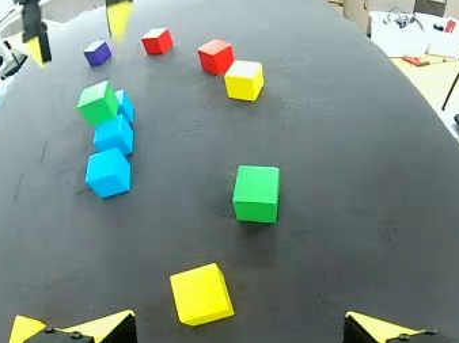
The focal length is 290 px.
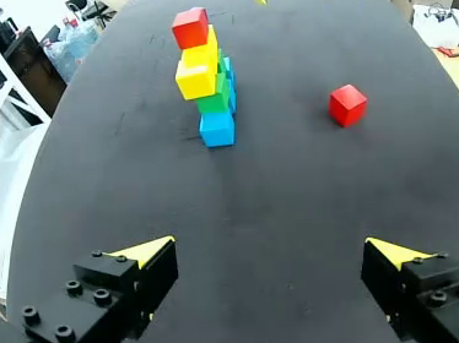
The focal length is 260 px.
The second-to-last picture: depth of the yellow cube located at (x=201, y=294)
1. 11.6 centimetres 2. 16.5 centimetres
2
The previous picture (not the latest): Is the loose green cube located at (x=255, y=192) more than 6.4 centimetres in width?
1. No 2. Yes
1
